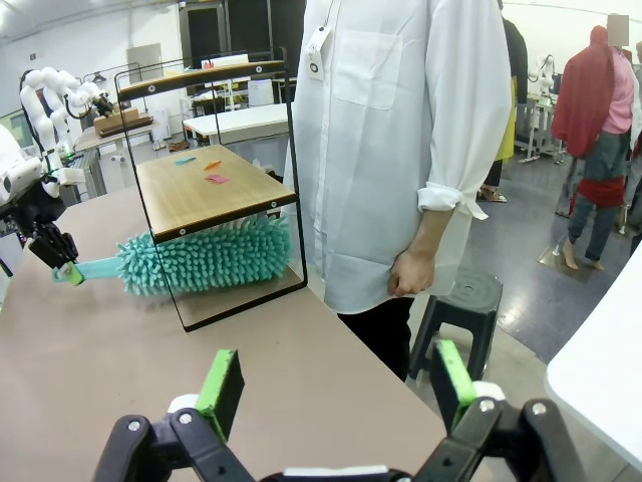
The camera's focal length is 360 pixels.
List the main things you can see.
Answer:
I can see a small shelf rack, a fluffy teal duster, robot arms, tables, a stool, a person in a white shirt and some clothed figures in the background.
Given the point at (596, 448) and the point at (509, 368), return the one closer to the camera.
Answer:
the point at (596, 448)
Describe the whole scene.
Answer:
A robot gripper with green-tipped fingers is over a brownish table, where another robot arm is by the handle of a teal duster at a small wood and black metal shelf. A person in a white shirt stands beside the table, near a dark stool. Behind them is a workshop-like room with more tables, a white robot arm and clothed figures.
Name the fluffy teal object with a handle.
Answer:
It is a duster with a shaggy teal head.
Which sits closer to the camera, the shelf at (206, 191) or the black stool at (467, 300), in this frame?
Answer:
the shelf
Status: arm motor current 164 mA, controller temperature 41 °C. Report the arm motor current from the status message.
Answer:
164 mA
